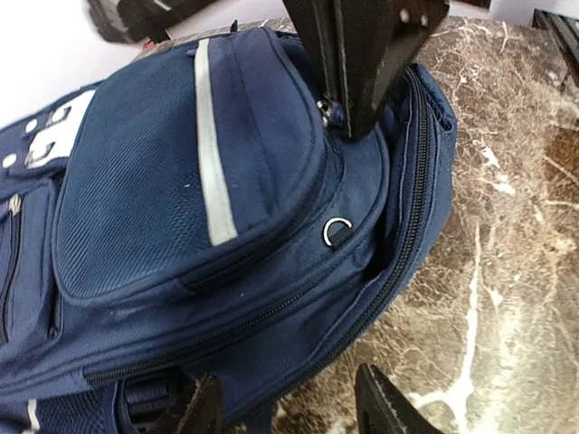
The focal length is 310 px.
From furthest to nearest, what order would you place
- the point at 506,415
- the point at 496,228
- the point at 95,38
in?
the point at 95,38 > the point at 496,228 > the point at 506,415

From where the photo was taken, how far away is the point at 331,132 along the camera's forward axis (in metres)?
0.14

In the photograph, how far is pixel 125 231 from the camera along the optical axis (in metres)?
0.12

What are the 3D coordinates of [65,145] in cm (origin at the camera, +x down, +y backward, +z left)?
(-5.3, -18.4, 15.8)

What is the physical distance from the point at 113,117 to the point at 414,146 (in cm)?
17.7

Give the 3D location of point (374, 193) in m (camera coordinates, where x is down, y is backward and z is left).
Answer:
(-0.011, -0.132, -0.040)

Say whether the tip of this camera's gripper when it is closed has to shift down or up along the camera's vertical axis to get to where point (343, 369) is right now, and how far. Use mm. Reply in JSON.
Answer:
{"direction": "down", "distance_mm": 26}

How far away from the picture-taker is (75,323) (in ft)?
0.33

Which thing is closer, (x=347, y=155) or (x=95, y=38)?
(x=347, y=155)

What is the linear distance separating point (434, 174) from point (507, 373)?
0.11 m

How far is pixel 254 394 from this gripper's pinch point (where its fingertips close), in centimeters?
3.2

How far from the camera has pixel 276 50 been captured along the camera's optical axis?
15.7 centimetres

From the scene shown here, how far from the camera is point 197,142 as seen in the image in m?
0.14

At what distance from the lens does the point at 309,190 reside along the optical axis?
11.0cm

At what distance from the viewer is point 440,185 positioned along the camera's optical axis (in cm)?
12.7

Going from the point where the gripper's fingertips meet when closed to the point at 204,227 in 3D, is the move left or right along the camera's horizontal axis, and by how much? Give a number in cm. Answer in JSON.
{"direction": "left", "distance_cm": 3.1}

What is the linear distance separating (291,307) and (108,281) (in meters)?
0.07

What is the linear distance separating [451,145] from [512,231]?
0.07 m

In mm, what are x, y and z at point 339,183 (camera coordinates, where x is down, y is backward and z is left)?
(-14, -127, -24)

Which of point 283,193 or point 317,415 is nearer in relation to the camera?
point 283,193

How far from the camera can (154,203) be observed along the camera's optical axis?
0.407ft

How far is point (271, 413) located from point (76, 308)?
0.11 m

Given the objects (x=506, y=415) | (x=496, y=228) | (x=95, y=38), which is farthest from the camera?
(x=95, y=38)

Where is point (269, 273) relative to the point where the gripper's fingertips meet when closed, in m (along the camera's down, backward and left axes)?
(-0.033, -0.023, 0.007)

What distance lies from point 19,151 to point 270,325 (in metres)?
0.25

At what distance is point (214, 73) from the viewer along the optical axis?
16.7 cm
